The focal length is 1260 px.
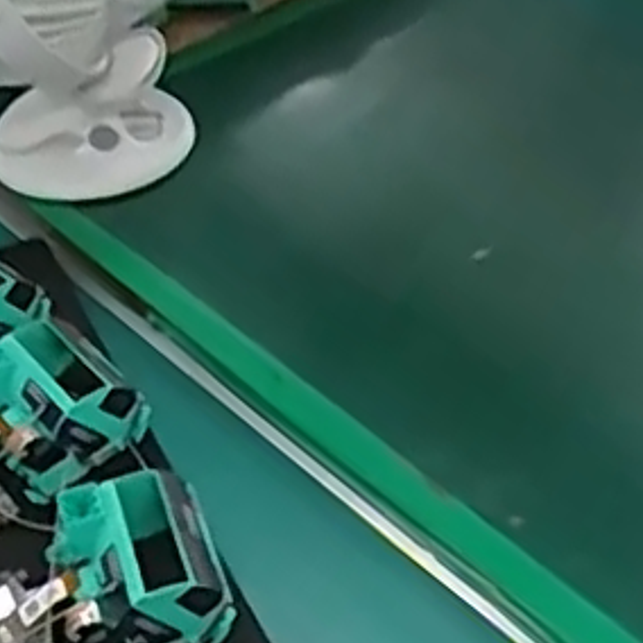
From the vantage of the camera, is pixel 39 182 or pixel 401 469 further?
pixel 39 182

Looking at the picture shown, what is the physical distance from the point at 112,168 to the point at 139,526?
250 millimetres

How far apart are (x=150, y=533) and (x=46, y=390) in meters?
0.074

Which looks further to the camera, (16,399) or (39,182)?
(39,182)

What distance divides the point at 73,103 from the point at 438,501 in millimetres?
297

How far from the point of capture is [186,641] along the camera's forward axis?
18.32 inches

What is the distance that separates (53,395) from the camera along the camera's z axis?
52.1 cm

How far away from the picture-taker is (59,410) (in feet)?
1.724

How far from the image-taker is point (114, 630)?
0.449m

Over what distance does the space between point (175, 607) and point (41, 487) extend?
10.4 cm

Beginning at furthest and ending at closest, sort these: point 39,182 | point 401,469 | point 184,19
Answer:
1. point 184,19
2. point 39,182
3. point 401,469

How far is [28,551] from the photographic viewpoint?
0.512 meters

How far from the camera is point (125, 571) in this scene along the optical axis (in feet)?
1.489

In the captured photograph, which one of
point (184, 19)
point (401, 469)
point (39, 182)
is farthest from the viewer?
point (184, 19)

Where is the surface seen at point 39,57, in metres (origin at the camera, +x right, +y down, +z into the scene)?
(-0.138, -0.129, 0.622)

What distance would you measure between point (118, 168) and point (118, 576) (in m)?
0.285

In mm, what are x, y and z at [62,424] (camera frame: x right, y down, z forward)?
(-107, 43, 520)

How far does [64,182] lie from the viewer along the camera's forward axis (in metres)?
0.680

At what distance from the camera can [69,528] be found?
18.81 inches

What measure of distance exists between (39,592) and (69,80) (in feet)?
0.951

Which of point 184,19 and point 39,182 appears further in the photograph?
point 184,19

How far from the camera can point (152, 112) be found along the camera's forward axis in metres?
0.698

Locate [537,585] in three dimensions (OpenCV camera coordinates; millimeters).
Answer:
(84, 103, 491)
